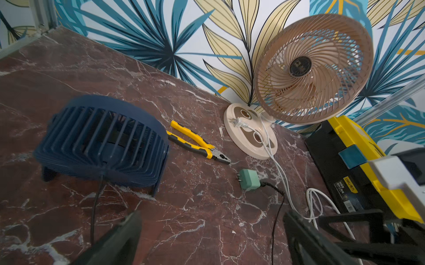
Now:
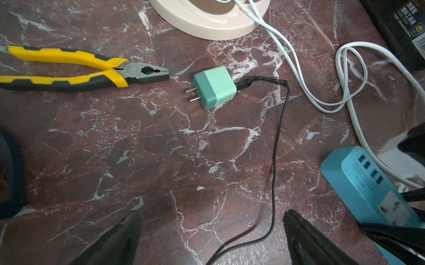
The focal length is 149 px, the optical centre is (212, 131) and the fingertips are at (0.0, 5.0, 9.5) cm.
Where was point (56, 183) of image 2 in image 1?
[168, 191]
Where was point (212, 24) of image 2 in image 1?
[250, 148]
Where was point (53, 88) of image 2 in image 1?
[182, 144]
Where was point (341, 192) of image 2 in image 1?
out of view
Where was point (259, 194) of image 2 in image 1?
[263, 254]
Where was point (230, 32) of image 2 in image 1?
[257, 155]
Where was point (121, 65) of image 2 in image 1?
[212, 149]
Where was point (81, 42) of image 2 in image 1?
[194, 129]
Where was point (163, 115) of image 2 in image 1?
[222, 181]
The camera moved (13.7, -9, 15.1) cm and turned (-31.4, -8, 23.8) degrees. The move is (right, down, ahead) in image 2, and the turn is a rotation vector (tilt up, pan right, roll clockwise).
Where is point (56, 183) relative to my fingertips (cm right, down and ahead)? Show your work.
In image 1: (168, 191)
Lens distortion: small
Corrected for the turn = (168, 191) rotated by (31.4, 8, -23.8) degrees = (201, 115)
Shift in x = 201 − 56 = 145 px
Pixels from centre = 201 − 212 = -11 px
Depth = (focal length × move right − pixels from centre × move ahead) / shift = (149 × 13.7 − (-11) × 15.1) / 145 = (2041.3 − (-166.1)) / 145 = 2207.4 / 145 = 15.2 cm
Right of the camera ≈ -16.0 cm
Down from the camera ≈ 5.0 cm
From the fingertips = (right, down, depth) − fingertips = (-16.0, 5.0, 15.2) − (0.0, 5.0, 9.5) = (-16.0, 0.0, 5.7) cm
Is that point where the fingertips would close? no
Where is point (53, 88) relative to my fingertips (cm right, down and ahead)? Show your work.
In image 1: (182, 144)
Lens distortion: small
Corrected for the turn = (182, 144) rotated by (31.4, 8, -23.8) degrees = (192, 68)
Shift in x = 192 − 53 = 139 px
Pixels from centre = 192 − 212 = -20 px
Depth = (focal length × move right − pixels from centre × move ahead) / shift = (149 × 13.7 − (-20) × 15.1) / 139 = (2041.3 − (-302)) / 139 = 2343.3 / 139 = 16.9 cm
Right of the camera ≈ -18.0 cm
Down from the camera ≈ -4.6 cm
From the fingertips = (right, down, depth) − fingertips = (-18.0, -4.6, 16.9) − (0.0, 5.0, 9.5) = (-18.0, -9.6, 7.4) cm
Is that point where the fingertips would close? no
